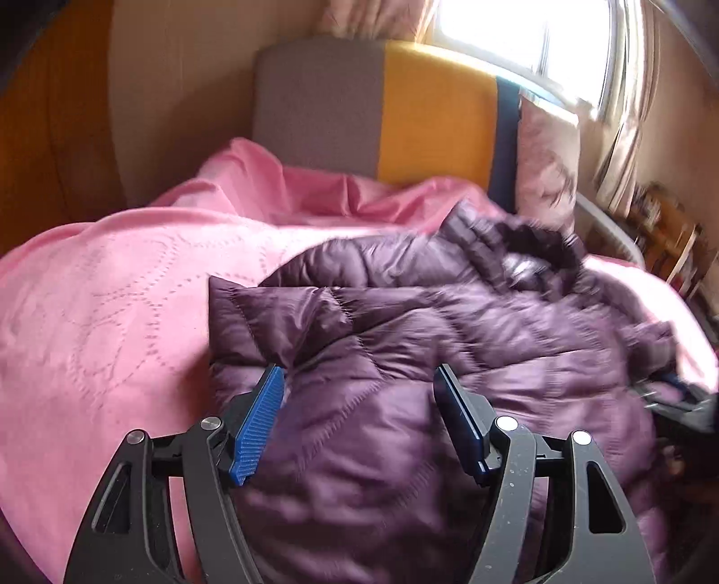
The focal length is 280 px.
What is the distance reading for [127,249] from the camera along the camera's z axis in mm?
221

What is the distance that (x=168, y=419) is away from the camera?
0.391 feet

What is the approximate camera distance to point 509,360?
0.12 m

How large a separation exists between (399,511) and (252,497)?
0.05 metres

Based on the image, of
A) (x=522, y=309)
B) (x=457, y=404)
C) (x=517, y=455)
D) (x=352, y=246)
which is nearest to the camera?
(x=517, y=455)

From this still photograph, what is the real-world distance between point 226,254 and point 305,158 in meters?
0.59

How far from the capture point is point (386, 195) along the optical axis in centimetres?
72.0

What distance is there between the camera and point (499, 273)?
20.7 cm

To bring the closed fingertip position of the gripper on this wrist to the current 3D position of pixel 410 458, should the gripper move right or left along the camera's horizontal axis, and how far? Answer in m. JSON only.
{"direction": "right", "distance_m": 0.019}

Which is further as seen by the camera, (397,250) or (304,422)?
(397,250)

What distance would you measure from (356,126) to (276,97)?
247 millimetres

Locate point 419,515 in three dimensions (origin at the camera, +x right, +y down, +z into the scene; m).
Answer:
(0.020, 0.074, 0.073)

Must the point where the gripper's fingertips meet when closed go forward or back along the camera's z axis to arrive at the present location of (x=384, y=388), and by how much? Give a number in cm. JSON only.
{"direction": "back", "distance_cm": 2.3}

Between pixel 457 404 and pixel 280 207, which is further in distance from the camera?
pixel 280 207

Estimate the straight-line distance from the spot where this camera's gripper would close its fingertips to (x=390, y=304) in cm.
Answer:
3.8

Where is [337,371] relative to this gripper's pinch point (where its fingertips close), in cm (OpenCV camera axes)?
(-0.9, -0.6, -1.8)

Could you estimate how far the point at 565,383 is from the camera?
0.347 ft

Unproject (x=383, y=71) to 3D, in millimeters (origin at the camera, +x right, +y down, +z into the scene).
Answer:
(67, -657, 586)

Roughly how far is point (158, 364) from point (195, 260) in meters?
0.11

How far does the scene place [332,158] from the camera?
2.308ft

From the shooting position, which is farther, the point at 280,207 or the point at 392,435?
the point at 280,207

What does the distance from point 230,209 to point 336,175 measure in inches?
14.57

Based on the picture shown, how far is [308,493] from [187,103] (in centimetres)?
119.5

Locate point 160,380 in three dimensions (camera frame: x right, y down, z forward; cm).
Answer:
(-12.4, 4.8, 13.4)

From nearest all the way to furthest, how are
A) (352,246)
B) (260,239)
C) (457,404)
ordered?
(457,404) → (352,246) → (260,239)

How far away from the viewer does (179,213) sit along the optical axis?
29.2 centimetres

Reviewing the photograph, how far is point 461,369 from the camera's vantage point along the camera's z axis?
0.12 metres
